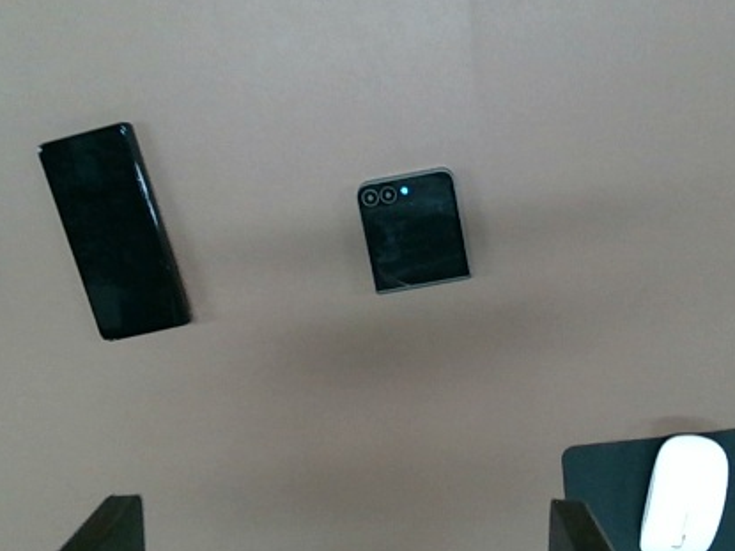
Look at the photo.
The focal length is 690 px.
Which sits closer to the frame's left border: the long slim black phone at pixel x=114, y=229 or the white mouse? The long slim black phone
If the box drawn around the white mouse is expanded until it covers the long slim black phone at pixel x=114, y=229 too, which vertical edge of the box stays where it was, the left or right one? Right
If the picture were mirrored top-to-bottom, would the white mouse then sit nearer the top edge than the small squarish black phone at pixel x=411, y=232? Yes
